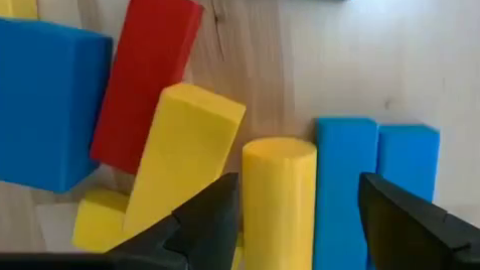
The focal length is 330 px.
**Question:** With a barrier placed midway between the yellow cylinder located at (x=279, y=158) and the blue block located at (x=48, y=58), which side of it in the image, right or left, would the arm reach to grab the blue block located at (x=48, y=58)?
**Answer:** Left

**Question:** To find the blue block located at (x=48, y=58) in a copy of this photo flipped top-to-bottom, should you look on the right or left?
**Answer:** Left

